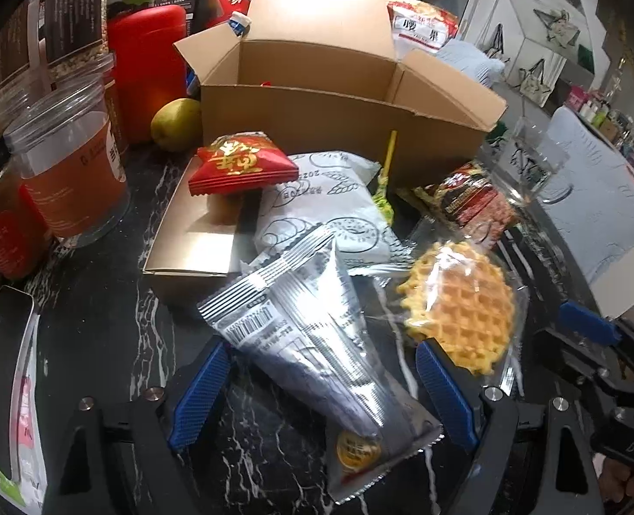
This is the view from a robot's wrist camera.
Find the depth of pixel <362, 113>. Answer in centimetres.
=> 15.5 cm
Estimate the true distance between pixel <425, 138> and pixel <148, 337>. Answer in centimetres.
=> 22.7 cm
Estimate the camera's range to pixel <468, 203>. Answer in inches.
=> 6.9 in
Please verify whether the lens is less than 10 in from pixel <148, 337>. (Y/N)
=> Y
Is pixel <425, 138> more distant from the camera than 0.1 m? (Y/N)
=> Y
